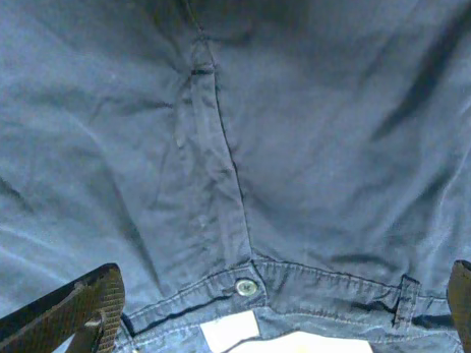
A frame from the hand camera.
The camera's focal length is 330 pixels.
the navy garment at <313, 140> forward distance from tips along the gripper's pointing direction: 0.133m
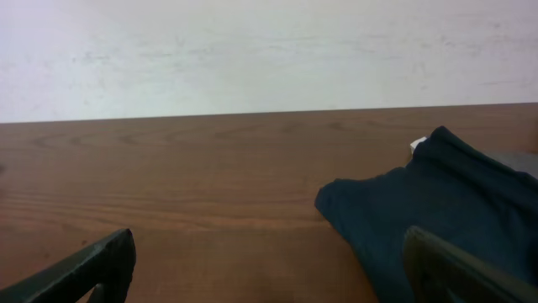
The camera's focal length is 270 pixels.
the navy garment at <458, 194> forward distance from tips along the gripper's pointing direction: 0.195m
